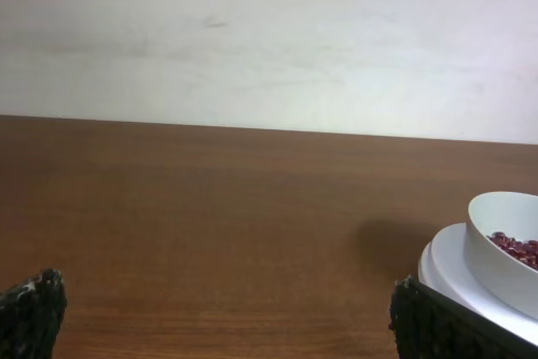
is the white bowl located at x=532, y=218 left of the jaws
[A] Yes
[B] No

B

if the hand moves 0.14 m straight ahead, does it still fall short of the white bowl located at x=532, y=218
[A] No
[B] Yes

B

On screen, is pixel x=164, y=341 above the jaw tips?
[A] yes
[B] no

B

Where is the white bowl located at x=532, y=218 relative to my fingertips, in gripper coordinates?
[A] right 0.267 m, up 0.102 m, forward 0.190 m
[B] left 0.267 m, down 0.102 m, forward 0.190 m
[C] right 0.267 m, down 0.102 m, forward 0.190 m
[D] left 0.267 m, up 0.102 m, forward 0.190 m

C

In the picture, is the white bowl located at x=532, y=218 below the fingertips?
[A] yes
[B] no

B

